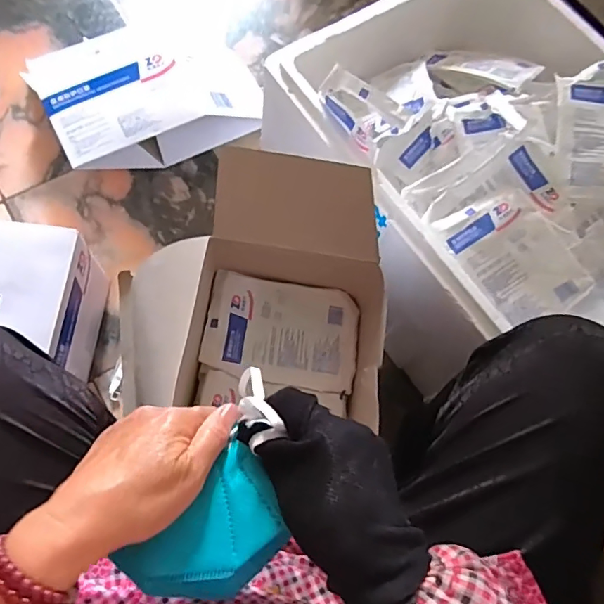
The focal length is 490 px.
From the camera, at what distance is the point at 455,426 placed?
45.9cm

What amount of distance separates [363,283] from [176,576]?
0.433 meters

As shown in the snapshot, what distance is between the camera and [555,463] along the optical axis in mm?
395

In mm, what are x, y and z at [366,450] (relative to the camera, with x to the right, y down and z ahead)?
(38, 90, 296)

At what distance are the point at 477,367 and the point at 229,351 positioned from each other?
0.272 m

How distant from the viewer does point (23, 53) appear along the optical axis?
99.8 centimetres

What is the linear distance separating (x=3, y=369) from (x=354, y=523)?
0.302 metres

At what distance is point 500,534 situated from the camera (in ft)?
1.289

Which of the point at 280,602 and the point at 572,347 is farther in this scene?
the point at 572,347

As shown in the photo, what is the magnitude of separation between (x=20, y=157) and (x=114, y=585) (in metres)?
0.868

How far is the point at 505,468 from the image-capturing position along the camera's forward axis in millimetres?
410

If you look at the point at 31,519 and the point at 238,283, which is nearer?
the point at 31,519

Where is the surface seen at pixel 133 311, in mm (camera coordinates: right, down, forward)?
(-223, 13, 628)

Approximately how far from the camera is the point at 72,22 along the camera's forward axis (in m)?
1.048

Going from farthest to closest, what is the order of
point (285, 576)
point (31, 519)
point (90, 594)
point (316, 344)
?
point (316, 344) → point (285, 576) → point (90, 594) → point (31, 519)

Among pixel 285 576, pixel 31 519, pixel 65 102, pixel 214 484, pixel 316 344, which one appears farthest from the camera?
pixel 65 102

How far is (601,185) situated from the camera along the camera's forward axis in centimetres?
66.9

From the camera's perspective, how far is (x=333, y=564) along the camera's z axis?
269 mm

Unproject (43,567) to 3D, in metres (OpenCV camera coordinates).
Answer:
(-0.135, 0.139, 0.237)

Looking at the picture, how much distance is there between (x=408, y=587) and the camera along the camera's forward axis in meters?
0.265

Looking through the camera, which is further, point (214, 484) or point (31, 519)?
point (214, 484)

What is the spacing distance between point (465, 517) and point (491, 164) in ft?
1.433

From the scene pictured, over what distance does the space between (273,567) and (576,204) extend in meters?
0.586
